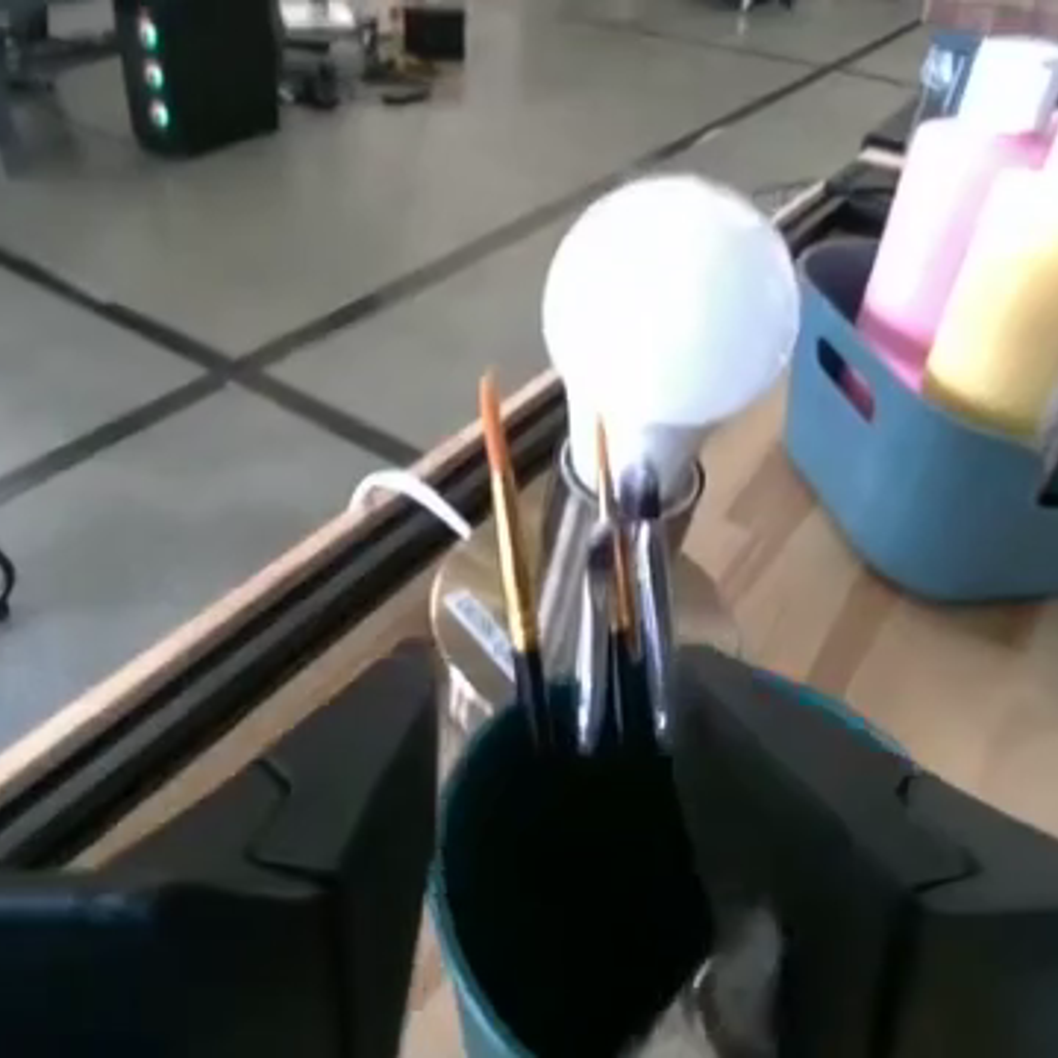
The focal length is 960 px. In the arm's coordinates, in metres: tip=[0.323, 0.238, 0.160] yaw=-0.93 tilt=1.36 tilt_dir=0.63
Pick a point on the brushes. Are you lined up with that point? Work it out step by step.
Brushes: pixel (521, 595)
Going straight down, the gripper lands at: (529, 1015)
Error right in the image: about -0.003 m
Error up in the image: about 0.038 m
Image right, in the arm's axes = (cos(yaw), sin(yaw)) = (cos(-0.93), sin(-0.93)) = (0.598, -0.802)
Image up, in the arm's axes = (-sin(yaw), cos(yaw)) = (0.802, 0.598)
Move = error right * image right + error up * image up = -0.003 * (0.598, -0.802) + 0.038 * (0.802, 0.598) = (0.029, 0.025) m
New position = tip + move = (0.323, 0.238) + (0.029, 0.025) = (0.352, 0.263) m
Distance to move = sqrt(0.029^2 + 0.025^2) = 0.038 m
Lined up (within 0.02 m)? 0.038 >= 0.02, so no
